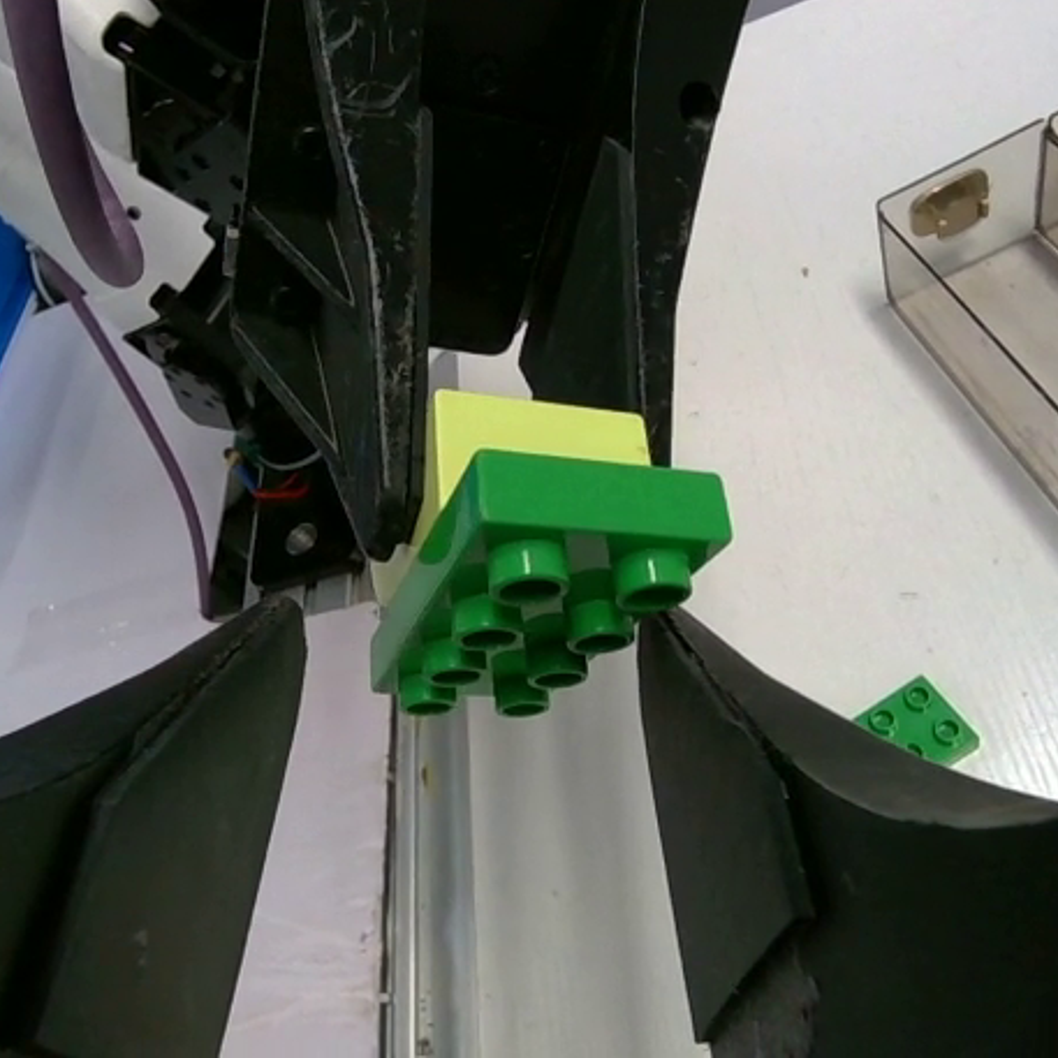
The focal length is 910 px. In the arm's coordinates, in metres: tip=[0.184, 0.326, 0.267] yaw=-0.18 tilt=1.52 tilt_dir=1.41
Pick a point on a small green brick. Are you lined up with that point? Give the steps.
Small green brick: at (915, 716)
Spot straight below the gripper: (469, 616)
Gap right in the picture ~ 0.084 m
Gap up in the picture ~ 0.067 m, ignoring height (the point only appears below the landing spot because of the viewpoint)
Picture right, in the arm's axes = (cos(yaw), sin(yaw)) = (cos(-0.18), sin(-0.18)) = (0.984, -0.179)
Picture up, in the arm's axes = (-sin(yaw), cos(yaw)) = (0.179, 0.984)
Move = gap right * picture right + gap up * picture up = 0.084 * (0.984, -0.179) + 0.067 * (0.179, 0.984) = (0.095, 0.051) m
New position = tip + move = (0.184, 0.326) + (0.095, 0.051) = (0.279, 0.377) m
Length of the move = sqrt(0.095**2 + 0.051**2) = 0.108 m
Lined up (within 0.02 m)? 0.108 >= 0.02, so no
